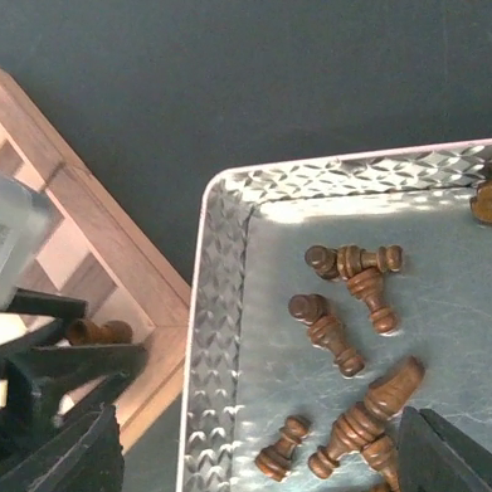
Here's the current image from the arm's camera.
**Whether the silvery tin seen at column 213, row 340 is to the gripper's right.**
no

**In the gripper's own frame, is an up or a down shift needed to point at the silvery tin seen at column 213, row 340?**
It's down in the gripper's frame.

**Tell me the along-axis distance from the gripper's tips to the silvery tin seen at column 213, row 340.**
0.11 m from the fingertips.

